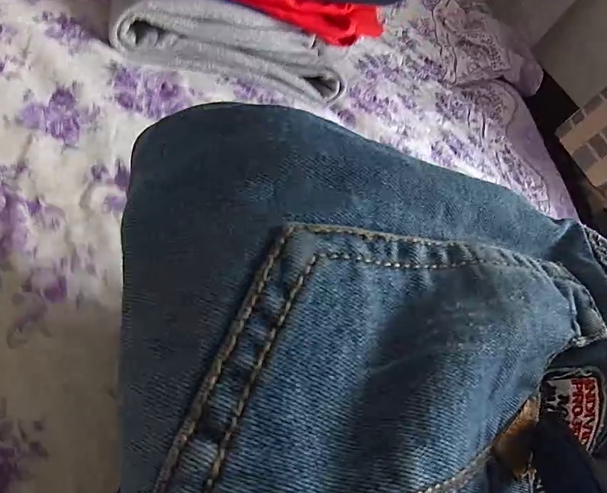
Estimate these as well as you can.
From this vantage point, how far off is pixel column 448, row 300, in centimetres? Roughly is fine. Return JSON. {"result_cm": 9}
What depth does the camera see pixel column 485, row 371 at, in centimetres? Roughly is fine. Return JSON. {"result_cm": 8}
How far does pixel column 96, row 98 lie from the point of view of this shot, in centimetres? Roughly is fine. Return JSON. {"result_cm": 24}
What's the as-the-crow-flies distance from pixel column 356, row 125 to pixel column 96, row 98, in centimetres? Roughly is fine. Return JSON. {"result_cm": 25}
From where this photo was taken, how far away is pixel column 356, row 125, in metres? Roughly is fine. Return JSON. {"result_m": 0.42}
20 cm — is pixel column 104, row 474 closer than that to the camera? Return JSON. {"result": true}
